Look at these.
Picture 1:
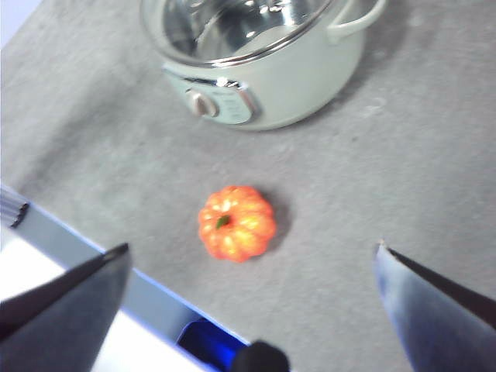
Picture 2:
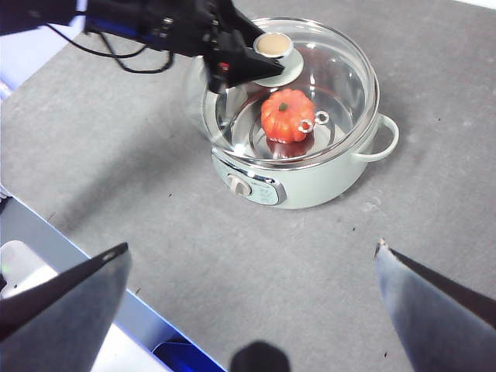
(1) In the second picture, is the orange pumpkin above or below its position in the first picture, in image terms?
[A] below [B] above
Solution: [B] above
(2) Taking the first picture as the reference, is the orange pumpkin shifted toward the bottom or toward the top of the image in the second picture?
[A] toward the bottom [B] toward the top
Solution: [B] toward the top
